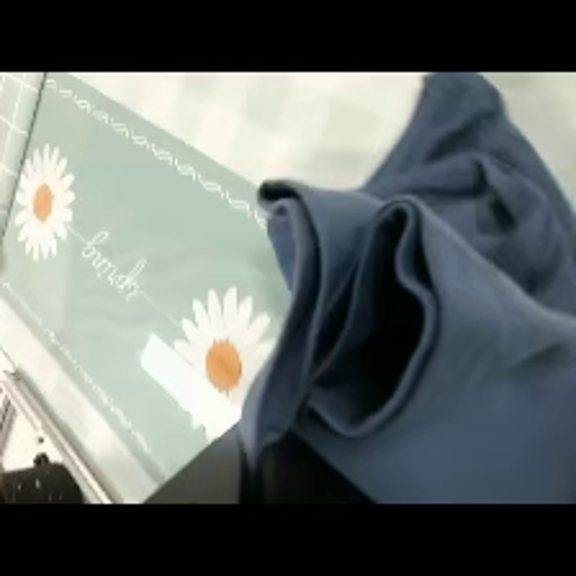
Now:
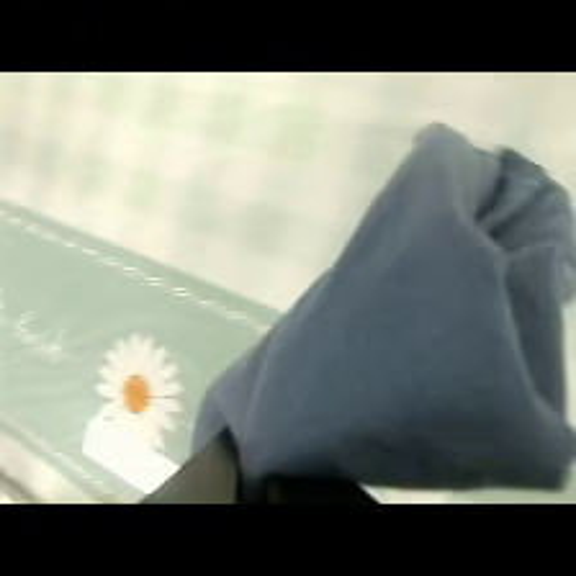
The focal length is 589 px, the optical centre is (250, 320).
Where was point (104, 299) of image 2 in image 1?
[197, 235]
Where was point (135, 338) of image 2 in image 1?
[232, 293]
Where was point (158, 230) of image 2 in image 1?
[284, 155]
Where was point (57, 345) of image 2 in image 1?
[135, 279]
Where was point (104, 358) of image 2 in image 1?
[188, 309]
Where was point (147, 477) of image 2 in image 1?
hidden
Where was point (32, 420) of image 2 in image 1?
[94, 359]
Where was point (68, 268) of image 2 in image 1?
[157, 187]
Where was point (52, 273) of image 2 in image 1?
[137, 190]
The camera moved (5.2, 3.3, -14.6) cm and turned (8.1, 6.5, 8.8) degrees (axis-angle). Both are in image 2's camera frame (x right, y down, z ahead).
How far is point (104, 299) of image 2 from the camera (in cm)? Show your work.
Same point in image 1: (197, 235)
Lens distortion: small
With the camera's turn undone = (197, 235) rotated by (-8.1, -6.5, -8.8) degrees = (123, 332)
Parallax in y = 332 - 299 = 33 px
Pixels from centre = 332 - 320 = 12 px
Depth = (focal length * move down - pixels from centre * move ahead) / parallax = (589 * 3.3 - 12 * (-14.6)) / 33 = (1943.7 - (-175.2)) / 33 = 2118.9 / 33 = 64.2 cm
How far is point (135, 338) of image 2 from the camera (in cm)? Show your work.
Same point in image 1: (232, 293)
Lens distortion: small
With the camera's turn undone = (232, 293) rotated by (-8.1, -6.5, -8.8) degrees = (167, 385)
Parallax in y = 385 - 338 = 47 px
Pixels from centre = 385 - 320 = 65 px
Depth = (focal length * move down - pixels from centre * move ahead) / parallax = (589 * 3.3 - 65 * (-14.6)) / 47 = (1943.7 - (-949)) / 47 = 2892.7 / 47 = 61.5 cm
